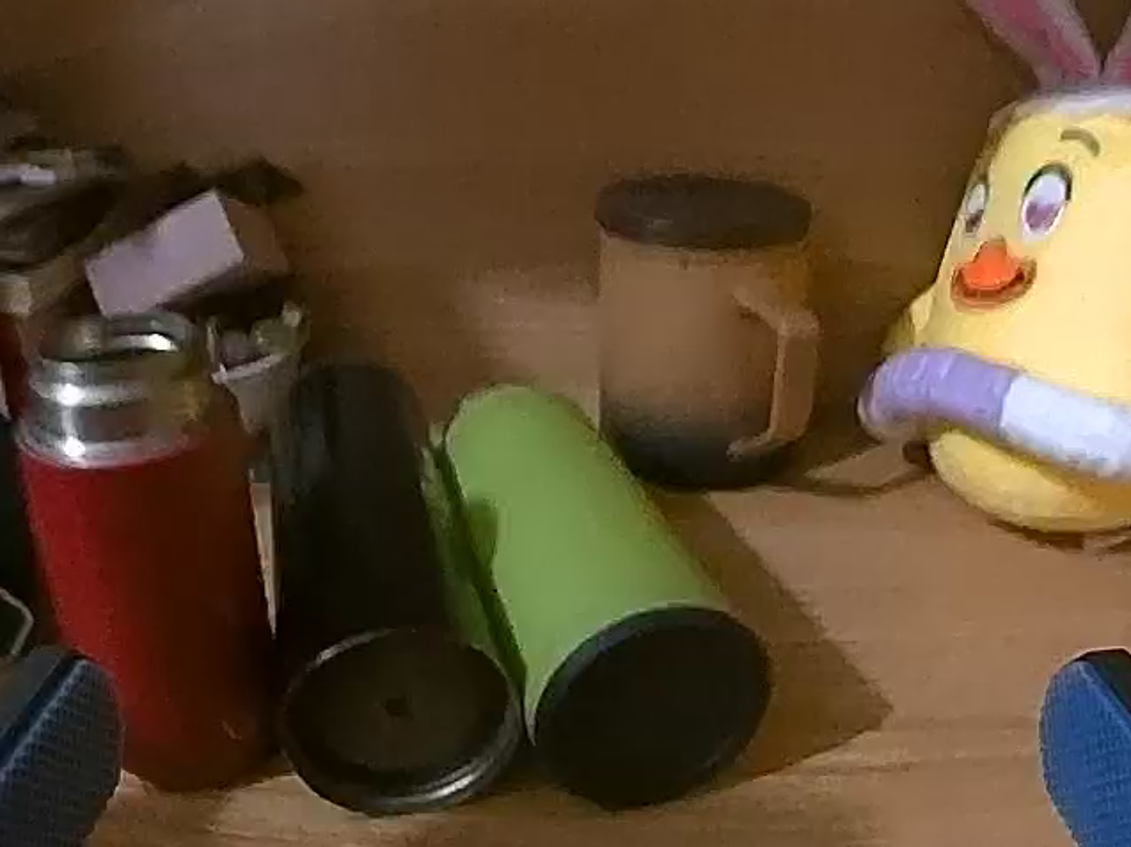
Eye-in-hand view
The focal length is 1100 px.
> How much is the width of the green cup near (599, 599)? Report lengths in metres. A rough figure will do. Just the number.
0.06
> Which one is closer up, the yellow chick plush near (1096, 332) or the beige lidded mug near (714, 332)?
yellow chick plush
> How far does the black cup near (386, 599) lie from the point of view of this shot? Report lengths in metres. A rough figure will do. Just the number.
0.27
